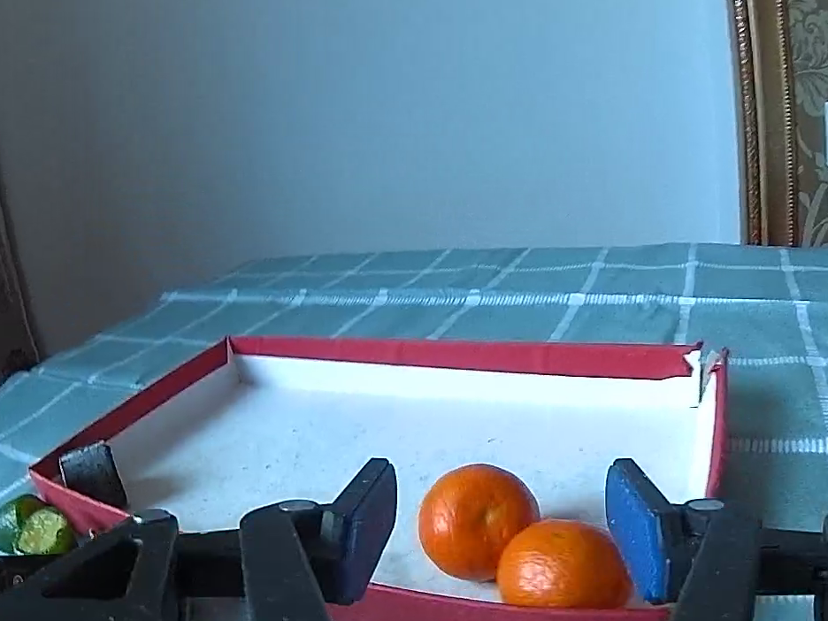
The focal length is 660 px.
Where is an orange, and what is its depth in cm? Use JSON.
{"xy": [476, 509], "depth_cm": 24.0}
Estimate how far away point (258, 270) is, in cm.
76.0
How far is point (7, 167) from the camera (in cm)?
92.6
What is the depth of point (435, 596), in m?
0.190
